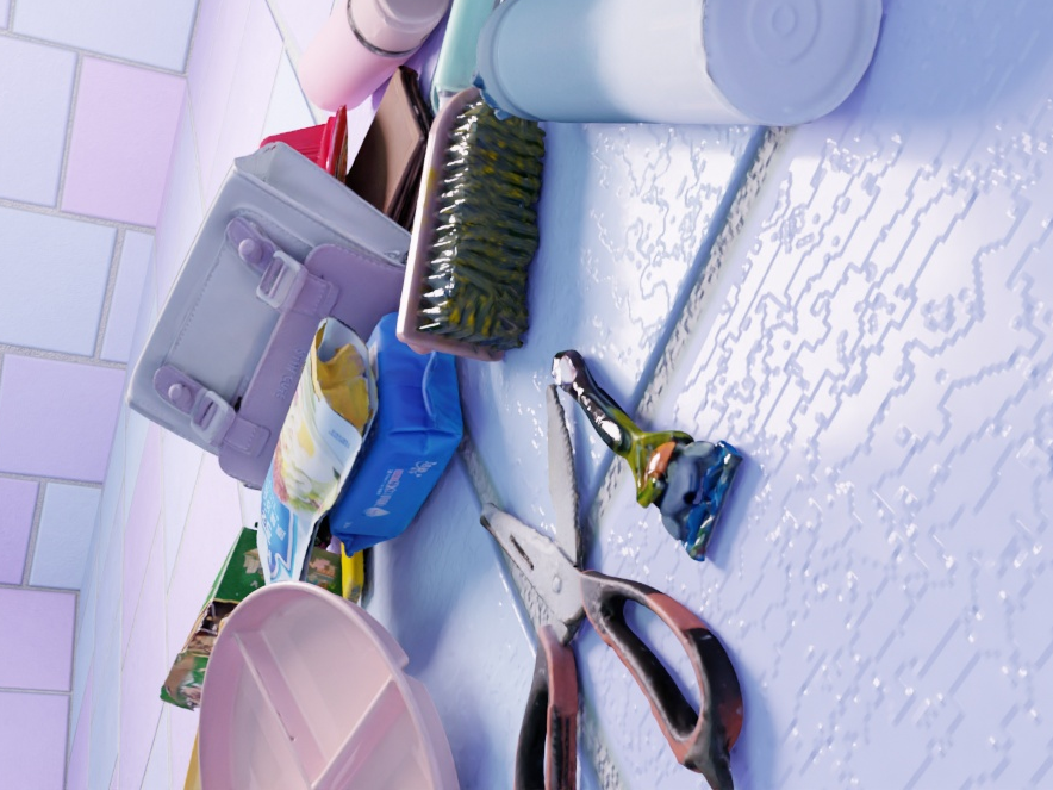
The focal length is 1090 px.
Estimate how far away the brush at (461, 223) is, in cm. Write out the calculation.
Edge pixels: (478, 88), (442, 352)
Real span across the line of sight ≈ 14.1 cm
Span in pixels = √((478 - 442)² + (352 - 88)²) = 266 px
Depth = focal length · real span / span in pixels = 1090 · 14.1 / 266 = 57.8 cm
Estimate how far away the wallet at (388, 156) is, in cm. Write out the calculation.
Edge pixels: (409, 67), (377, 208)
Real span across the line of sight ≈ 10.4 cm
Span in pixels = √((409 - 377)² + (208 - 67)²) = 145 px
Depth = focal length · real span / span in pixels = 1090 · 10.4 / 145 = 78.2 cm
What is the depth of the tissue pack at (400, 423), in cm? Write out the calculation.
Edge pixels: (396, 315), (343, 548)
Real span across the line of sight ≈ 14.4 cm
Span in pixels = √((396 - 343)² + (548 - 315)²) = 239 px
Depth = focal length · real span / span in pixels = 1090 · 14.4 / 239 = 65.7 cm
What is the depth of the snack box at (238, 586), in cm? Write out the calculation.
Edge pixels: (253, 527), (165, 702)
Real span across the line of sight ≈ 14.1 cm
Span in pixels = √((253 - 165)² + (702 - 527)²) = 196 px
Depth = focal length · real span / span in pixels = 1090 · 14.1 / 196 = 78.4 cm
